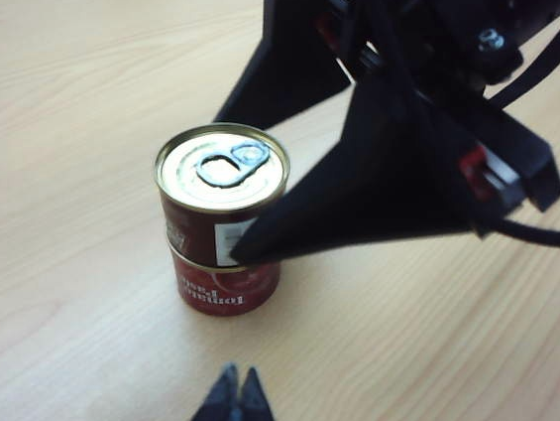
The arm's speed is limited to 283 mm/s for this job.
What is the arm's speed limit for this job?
283 mm/s
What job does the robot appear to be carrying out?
A robot gripper seems to be stacking or unstacking small cans.
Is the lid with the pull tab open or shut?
Shut
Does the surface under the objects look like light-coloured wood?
Yes, it does.
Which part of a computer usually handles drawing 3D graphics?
The GPU (graphics card)
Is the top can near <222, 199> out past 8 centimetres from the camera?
yep
